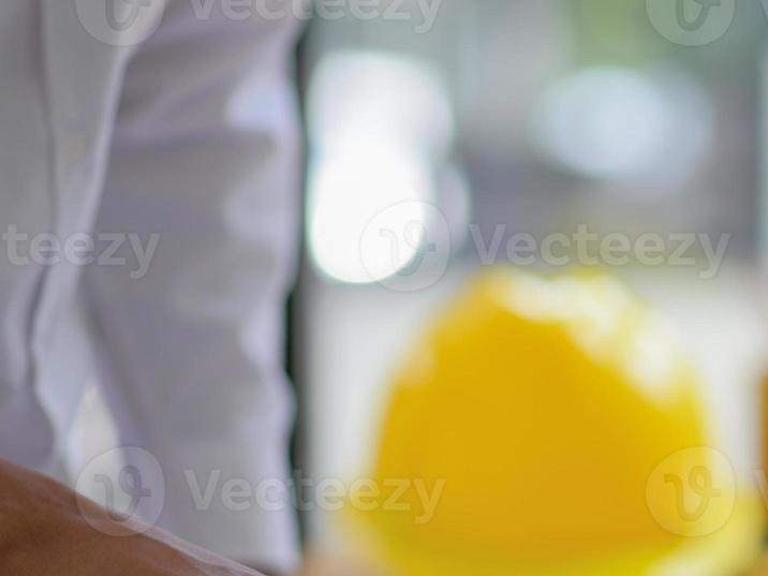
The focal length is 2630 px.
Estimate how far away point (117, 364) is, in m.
1.391
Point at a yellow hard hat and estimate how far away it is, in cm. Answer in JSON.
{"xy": [554, 457], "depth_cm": 144.4}
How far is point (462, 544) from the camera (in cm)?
147.7
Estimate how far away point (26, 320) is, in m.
1.133
